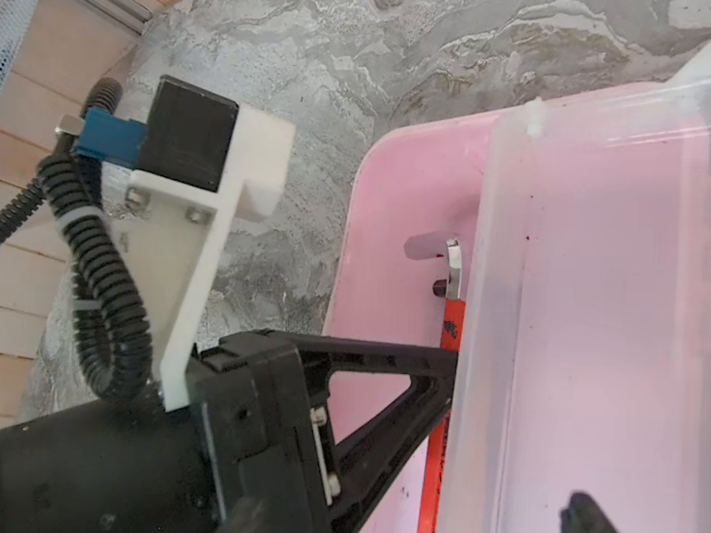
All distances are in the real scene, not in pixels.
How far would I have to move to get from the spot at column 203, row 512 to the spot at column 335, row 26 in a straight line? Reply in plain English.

I'd say 380 mm.

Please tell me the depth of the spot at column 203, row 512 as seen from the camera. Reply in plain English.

It's roughly 160 mm from the lens.

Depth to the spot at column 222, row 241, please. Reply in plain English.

The spot at column 222, row 241 sits about 171 mm away.

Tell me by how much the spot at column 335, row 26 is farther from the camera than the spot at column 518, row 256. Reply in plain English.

Roughly 262 mm.

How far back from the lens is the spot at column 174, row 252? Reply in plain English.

The depth is 172 mm.

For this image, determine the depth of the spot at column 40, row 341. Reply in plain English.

I'd estimate 678 mm.

